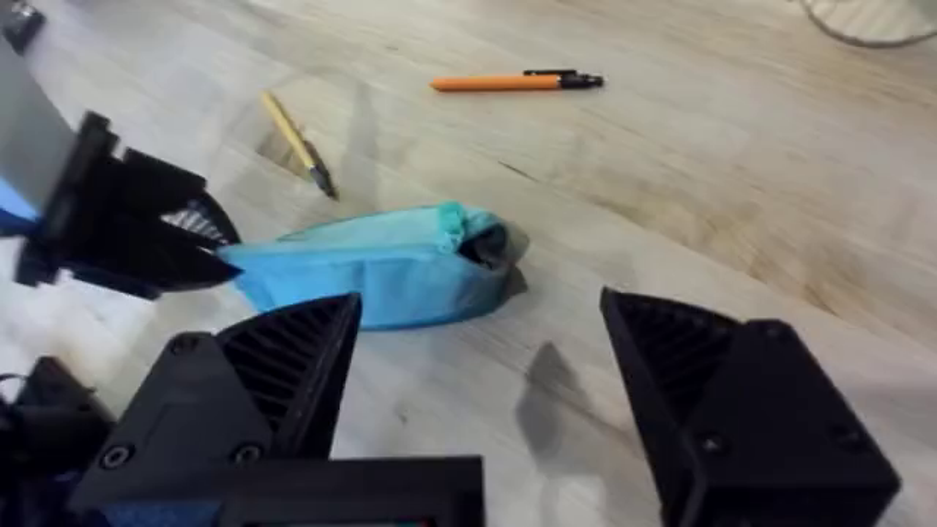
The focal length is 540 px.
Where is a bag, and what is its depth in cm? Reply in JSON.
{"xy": [420, 258], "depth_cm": 33.5}
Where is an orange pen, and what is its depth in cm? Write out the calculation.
Location: (538, 79)
Edges: (431, 82), (603, 79)
Size in the image = √((603 - 431)² + (82 - 79)²) = 172 px
True size ≈ 14.5 cm
Distance from the camera = focal length × true size / size in the image = 540 × 14.5 / 172 = 45.5 cm
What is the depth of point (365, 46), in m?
0.504
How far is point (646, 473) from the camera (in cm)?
34.6
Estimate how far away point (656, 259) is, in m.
0.370
